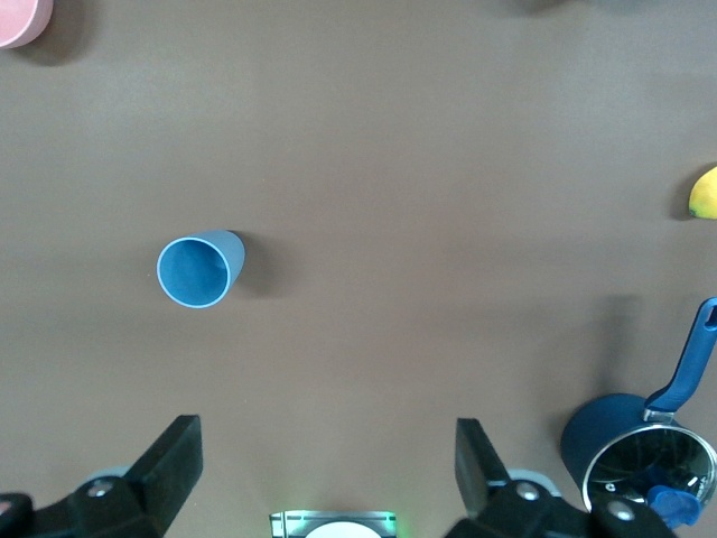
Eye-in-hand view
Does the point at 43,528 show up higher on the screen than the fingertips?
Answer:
No.
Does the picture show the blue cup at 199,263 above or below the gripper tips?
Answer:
The blue cup at 199,263 appears above the gripper tips in the picture.
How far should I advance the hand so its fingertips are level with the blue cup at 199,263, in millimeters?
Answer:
About 379 mm, forward only.
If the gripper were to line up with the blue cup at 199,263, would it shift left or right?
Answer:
Left for the blue cup at 199,263.
